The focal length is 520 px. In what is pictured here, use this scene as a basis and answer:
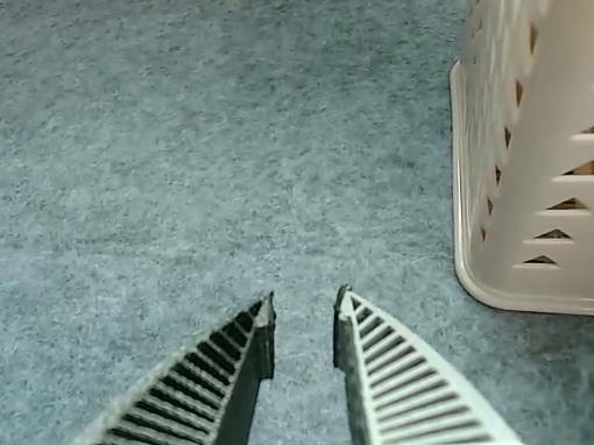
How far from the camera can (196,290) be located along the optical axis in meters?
0.22

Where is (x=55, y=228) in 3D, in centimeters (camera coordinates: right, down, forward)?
(-11.4, 0.3, 24.9)

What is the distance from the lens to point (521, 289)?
19.0 cm

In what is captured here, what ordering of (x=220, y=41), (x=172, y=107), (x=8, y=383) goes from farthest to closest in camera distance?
(x=220, y=41)
(x=172, y=107)
(x=8, y=383)

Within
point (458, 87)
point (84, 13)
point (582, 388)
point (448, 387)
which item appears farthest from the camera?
point (84, 13)

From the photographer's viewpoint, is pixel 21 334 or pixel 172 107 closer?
pixel 21 334

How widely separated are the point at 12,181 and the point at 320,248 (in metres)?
0.17

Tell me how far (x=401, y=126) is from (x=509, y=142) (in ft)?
0.38

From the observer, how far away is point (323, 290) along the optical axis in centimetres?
21.2

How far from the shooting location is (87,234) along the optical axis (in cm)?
24.5

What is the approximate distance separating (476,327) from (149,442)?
0.470ft

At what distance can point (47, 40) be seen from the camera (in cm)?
33.8

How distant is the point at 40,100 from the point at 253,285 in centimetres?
18.3

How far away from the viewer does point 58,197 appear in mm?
261

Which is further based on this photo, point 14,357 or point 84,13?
point 84,13

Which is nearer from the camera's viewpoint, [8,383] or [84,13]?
[8,383]

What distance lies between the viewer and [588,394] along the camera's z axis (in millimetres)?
176

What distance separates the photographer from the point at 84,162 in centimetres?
27.2

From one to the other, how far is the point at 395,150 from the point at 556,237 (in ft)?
0.32

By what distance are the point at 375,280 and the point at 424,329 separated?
0.03 metres

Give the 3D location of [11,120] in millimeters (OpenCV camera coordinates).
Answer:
(-161, -57, 298)

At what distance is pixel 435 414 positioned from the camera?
82mm

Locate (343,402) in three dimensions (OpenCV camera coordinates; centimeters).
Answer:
(1.6, 6.4, 18.5)
